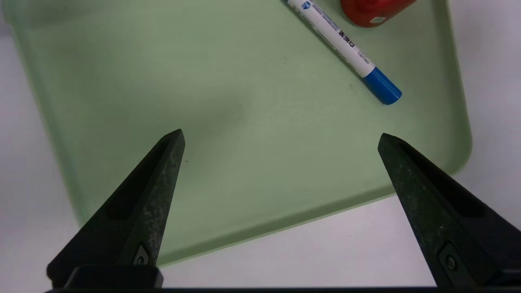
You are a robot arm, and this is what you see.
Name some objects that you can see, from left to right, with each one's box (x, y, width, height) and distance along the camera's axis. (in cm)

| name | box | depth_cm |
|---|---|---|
| green tray | [4, 0, 467, 265] | 25.1 |
| blue and white marker | [287, 0, 115, 105] | 24.7 |

